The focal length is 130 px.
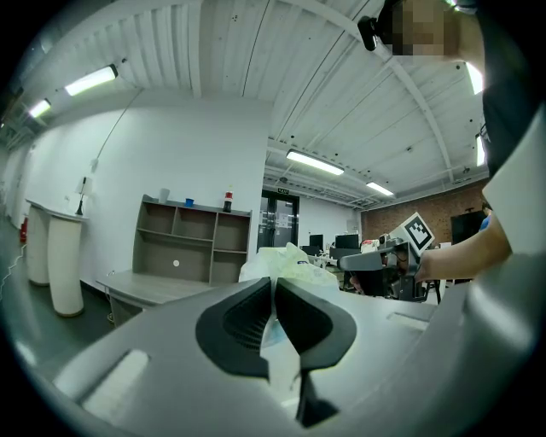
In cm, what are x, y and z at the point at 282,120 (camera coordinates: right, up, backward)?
(15.5, 153.8, -177.8)

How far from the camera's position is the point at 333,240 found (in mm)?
4609

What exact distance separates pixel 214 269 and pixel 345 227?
528.2cm

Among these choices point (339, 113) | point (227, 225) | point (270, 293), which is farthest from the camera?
point (339, 113)

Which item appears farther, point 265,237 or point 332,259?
point 265,237

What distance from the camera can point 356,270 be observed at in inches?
7.86

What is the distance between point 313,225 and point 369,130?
332.6 cm

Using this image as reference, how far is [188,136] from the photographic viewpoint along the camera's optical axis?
1039 millimetres

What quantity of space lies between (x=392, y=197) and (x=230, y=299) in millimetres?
5863

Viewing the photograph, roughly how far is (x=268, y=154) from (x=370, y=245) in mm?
3025

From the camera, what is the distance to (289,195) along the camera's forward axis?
4389 millimetres

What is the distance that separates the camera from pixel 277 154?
2591mm

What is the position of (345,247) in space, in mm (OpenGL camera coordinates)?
(1541, -642, -2479)

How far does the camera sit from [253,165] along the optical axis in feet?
4.014

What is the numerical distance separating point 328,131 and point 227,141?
67.21 inches

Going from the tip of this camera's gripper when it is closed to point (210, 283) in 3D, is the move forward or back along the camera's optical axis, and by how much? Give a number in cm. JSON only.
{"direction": "forward", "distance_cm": 70.7}

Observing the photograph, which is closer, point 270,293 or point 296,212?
point 270,293

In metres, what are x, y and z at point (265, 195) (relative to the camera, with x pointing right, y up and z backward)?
(-0.237, 0.704, -4.098)

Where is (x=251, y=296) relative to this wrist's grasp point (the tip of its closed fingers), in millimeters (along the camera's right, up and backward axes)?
(-22, 1, 35)

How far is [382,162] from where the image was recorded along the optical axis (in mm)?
2299

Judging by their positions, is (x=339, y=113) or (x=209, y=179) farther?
(x=339, y=113)

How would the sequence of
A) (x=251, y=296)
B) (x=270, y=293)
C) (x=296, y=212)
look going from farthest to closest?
(x=296, y=212) → (x=270, y=293) → (x=251, y=296)

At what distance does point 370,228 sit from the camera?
184.83 inches

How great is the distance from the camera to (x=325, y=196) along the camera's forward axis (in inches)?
171.82

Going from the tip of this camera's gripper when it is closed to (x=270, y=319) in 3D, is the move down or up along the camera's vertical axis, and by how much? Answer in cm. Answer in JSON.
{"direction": "down", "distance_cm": 4.1}

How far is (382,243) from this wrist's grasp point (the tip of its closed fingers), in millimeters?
257

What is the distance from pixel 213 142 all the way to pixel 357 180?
11.094 feet
